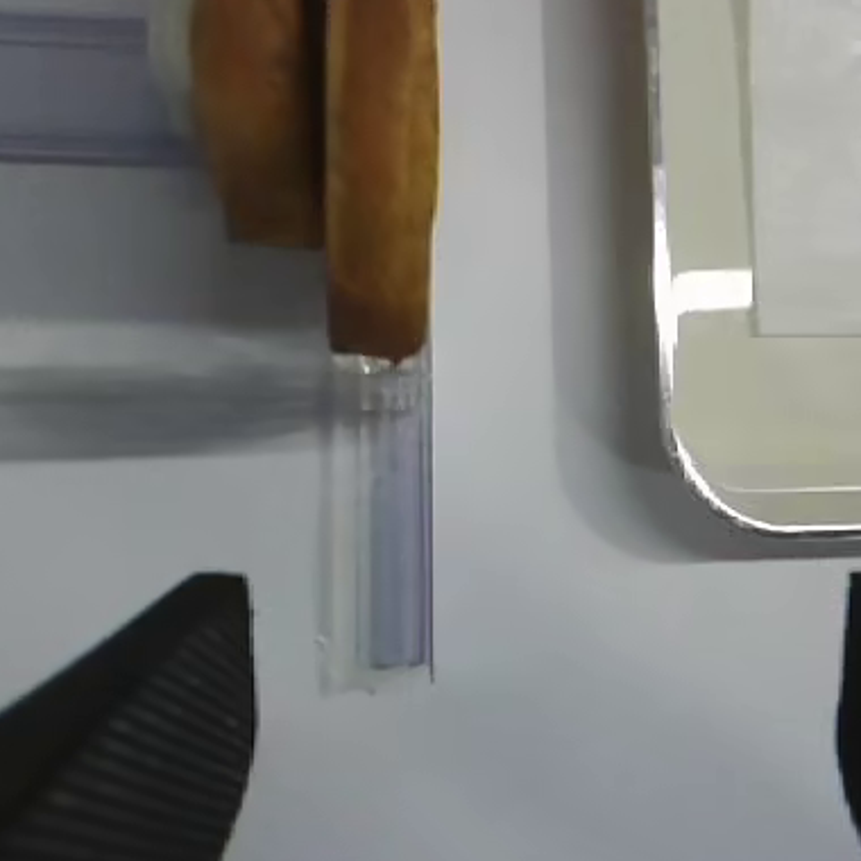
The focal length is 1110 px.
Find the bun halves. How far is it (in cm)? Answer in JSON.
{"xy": [374, 107], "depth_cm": 17.8}
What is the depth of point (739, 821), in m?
0.278
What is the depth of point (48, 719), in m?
0.085
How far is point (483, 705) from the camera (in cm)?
26.9
